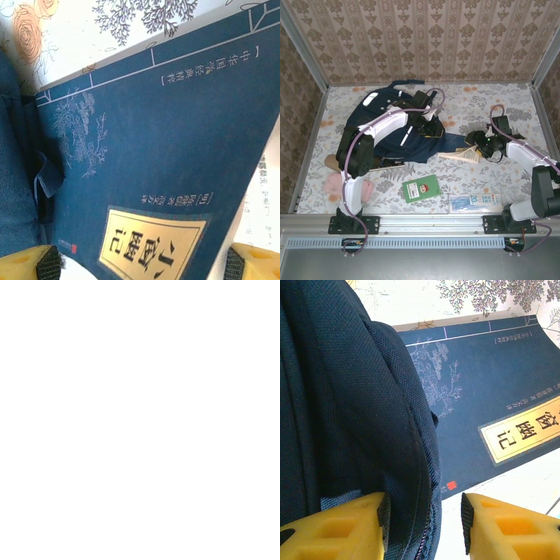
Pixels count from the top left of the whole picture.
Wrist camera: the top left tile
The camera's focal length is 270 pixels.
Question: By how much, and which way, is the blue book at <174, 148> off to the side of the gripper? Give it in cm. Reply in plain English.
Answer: The arm's lateral step to align the jaws with the blue book at <174, 148> is 1.9 cm to the right.

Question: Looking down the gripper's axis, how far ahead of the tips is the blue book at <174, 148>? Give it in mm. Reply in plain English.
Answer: Counting only the direction the gripper points, the blue book at <174, 148> is ahead of the jaw tips by 53 mm.

